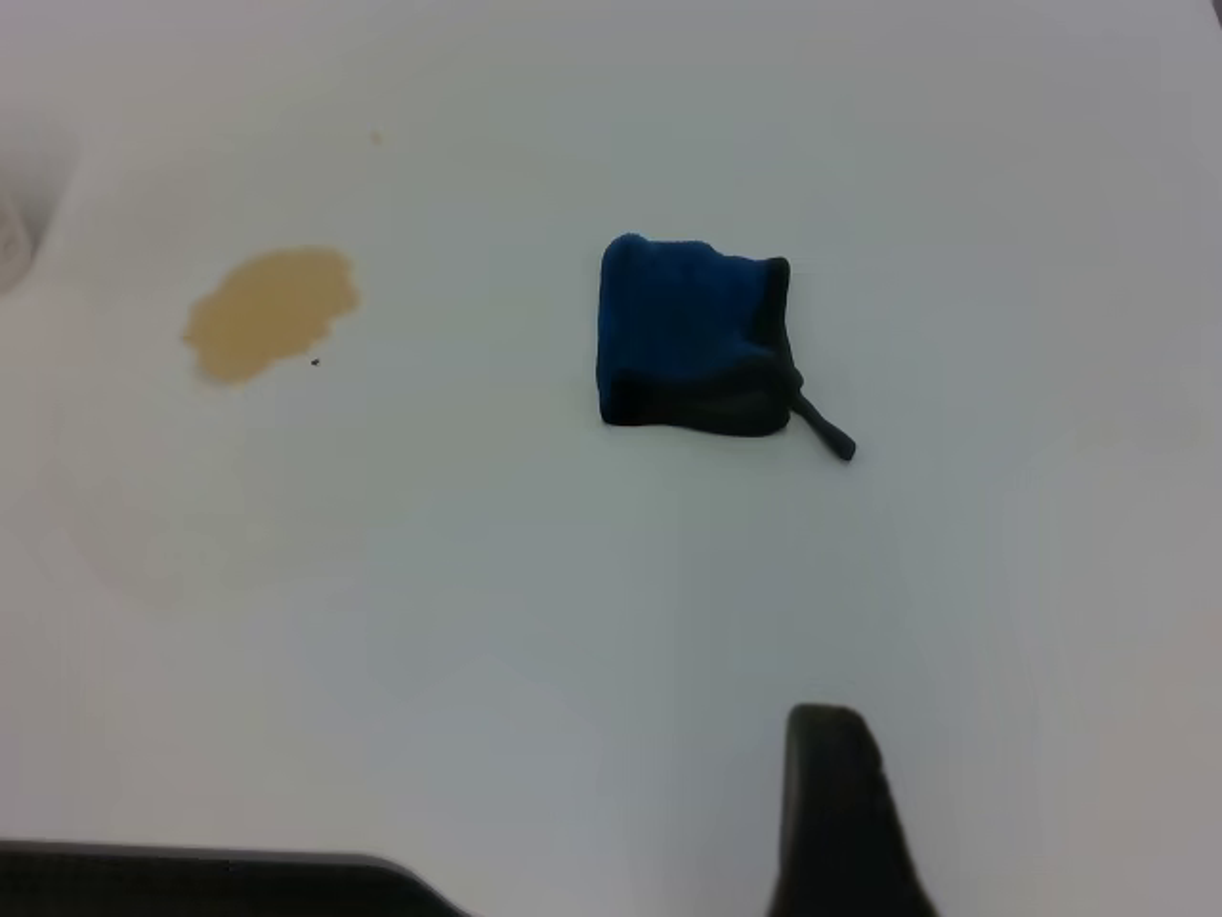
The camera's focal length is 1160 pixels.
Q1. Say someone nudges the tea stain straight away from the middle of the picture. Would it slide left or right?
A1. Left.

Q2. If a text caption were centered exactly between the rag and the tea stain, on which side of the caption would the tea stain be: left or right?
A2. Left.

